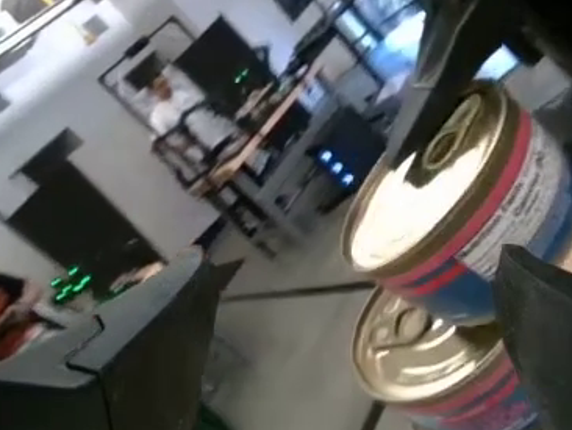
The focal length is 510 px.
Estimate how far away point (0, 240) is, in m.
3.677
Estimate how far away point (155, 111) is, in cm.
406.4
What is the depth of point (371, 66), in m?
4.600
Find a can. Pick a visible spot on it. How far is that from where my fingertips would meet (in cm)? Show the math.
Where the fingertips would meet: pixel (353, 275), depth ≈ 11.0 cm
Can: pixel (429, 230), depth ≈ 15.1 cm
Forward = object depth − fingertip depth = 15.1 − 11.0 = 4.1 cm
Right of the fingertips ≈ 2.6 cm
Down from the fingertips ≈ -0.6 cm
Distance = √(forward² + right² + down²) = √(4.1² + 2.6² + (-0.6)²) = 4.9 cm
